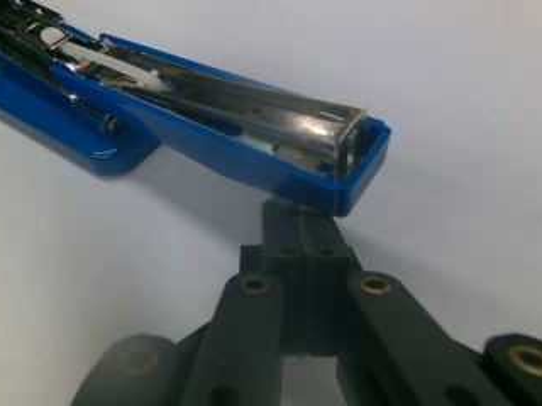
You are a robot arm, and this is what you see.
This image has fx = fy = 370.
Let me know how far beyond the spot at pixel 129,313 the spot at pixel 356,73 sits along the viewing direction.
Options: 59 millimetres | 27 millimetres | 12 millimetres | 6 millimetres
59 millimetres
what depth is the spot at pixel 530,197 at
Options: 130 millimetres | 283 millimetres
130 millimetres
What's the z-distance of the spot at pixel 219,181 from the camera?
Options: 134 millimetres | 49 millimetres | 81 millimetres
134 millimetres
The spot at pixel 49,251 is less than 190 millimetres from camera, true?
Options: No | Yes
Yes
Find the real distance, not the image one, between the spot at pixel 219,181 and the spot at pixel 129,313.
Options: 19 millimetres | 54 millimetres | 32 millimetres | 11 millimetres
54 millimetres
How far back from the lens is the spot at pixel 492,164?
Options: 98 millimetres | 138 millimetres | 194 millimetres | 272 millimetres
138 millimetres
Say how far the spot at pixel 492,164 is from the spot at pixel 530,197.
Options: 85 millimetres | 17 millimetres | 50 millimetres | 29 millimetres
17 millimetres
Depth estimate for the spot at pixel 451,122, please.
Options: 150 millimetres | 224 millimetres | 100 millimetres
150 millimetres
